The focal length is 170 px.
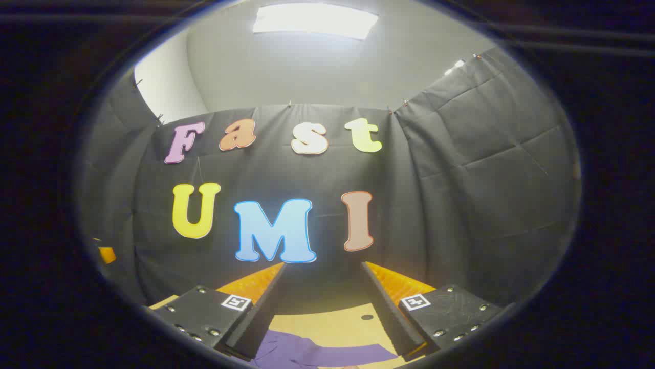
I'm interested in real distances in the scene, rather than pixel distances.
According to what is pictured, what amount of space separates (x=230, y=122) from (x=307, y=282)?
1.404 metres

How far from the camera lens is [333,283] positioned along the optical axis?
650 mm

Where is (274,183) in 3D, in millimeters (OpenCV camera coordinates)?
(-304, -31, 891)

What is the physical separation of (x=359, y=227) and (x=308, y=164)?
504mm

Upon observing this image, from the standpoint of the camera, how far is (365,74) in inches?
54.03

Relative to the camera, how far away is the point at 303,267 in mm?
635

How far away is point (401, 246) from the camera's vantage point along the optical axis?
2.382 feet

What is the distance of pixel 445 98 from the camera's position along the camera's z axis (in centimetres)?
74.3

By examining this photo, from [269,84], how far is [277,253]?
204.4cm

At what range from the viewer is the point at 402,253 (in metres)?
0.709

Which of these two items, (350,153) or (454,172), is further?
(350,153)

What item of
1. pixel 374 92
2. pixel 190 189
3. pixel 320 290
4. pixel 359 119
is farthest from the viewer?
pixel 374 92

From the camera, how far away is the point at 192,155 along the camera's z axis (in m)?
0.900

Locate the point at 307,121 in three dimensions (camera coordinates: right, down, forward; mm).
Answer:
(-162, -595, 1181)

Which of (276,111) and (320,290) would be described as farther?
(276,111)

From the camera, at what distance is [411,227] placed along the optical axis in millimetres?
747

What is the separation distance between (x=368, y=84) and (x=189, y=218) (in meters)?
2.167
